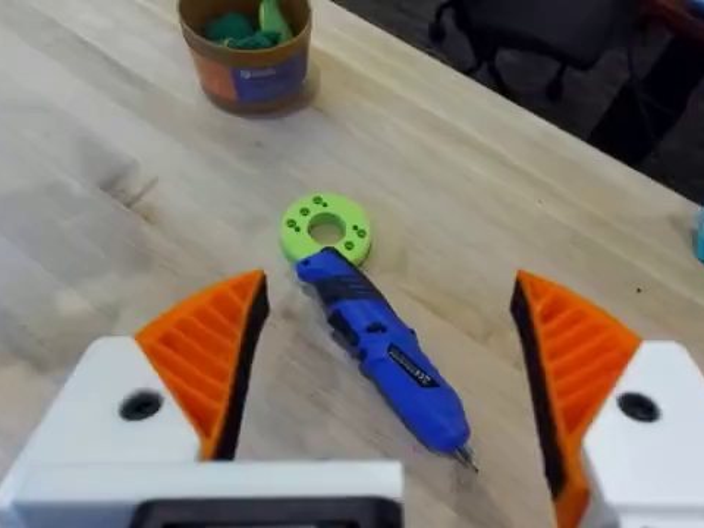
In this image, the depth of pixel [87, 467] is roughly 0.102 m.
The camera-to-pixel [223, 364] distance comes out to 0.138 m.
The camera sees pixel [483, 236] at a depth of 0.547 m.
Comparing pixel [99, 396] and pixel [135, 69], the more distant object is pixel [135, 69].
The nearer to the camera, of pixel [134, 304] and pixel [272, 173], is pixel [134, 304].
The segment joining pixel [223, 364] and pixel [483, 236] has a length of 0.446 m.
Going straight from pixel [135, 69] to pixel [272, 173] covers 0.209 m.
